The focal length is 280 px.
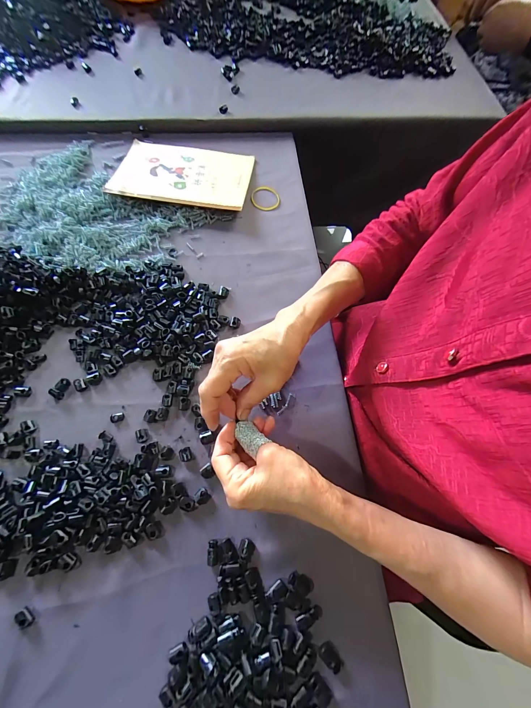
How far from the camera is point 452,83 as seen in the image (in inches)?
22.83

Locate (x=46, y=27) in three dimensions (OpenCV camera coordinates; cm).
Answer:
(-42.8, -63.8, 54.0)

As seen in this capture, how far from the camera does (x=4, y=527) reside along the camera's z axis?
0.27m

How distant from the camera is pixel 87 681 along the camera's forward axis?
0.24m

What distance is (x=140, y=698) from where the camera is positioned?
9.26 inches

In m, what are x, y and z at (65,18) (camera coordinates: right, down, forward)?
(-0.399, -0.669, 0.551)

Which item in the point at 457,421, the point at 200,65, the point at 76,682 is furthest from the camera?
the point at 200,65

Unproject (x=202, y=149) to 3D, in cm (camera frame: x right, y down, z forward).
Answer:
(-10.8, -35.4, 47.8)

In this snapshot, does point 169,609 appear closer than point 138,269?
Yes

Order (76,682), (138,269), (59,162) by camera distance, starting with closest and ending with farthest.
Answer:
(76,682) → (138,269) → (59,162)

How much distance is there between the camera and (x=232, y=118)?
0.50m

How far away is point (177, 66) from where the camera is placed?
555 mm

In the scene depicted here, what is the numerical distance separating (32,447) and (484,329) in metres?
0.43

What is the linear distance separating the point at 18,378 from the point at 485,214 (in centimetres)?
49.4

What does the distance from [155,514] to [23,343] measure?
0.26 m

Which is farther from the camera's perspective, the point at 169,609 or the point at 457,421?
the point at 169,609

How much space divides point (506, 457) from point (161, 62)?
83.4 centimetres

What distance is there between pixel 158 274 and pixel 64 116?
389 mm

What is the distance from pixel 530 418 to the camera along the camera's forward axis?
0.539 feet

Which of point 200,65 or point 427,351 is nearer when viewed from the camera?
point 427,351

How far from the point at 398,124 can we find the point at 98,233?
55.3 cm

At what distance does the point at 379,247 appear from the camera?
30.5 cm

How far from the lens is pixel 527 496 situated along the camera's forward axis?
0.17 metres
